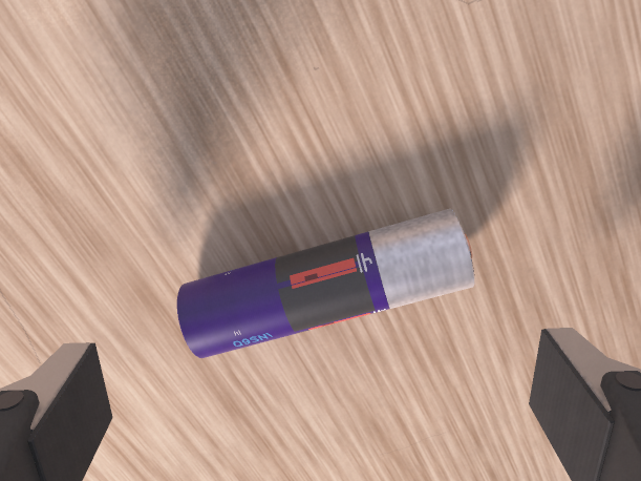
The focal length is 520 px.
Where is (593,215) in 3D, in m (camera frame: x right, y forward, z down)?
(0.065, 0.125, -0.006)

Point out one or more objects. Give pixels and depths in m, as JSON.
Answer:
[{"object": "battery", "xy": [326, 285], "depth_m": 0.112}]

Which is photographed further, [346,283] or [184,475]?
[184,475]

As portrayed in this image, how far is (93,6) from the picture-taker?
10.4cm

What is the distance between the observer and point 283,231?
12.5cm

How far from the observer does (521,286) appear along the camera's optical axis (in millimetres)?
133

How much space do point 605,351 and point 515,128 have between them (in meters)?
0.069

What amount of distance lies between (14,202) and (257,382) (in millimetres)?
76

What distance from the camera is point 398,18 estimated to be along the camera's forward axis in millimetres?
106

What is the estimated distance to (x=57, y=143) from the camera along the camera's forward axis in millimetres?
115

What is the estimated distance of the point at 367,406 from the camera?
14.9 centimetres

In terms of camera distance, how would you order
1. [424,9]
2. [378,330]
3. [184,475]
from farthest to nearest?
[184,475], [378,330], [424,9]

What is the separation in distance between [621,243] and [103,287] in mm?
128

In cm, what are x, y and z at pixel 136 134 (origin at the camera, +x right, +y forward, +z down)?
(-4.0, 11.5, -2.3)

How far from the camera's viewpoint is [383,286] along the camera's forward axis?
0.364ft

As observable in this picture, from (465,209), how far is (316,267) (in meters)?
0.039

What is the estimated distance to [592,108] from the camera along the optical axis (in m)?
0.114
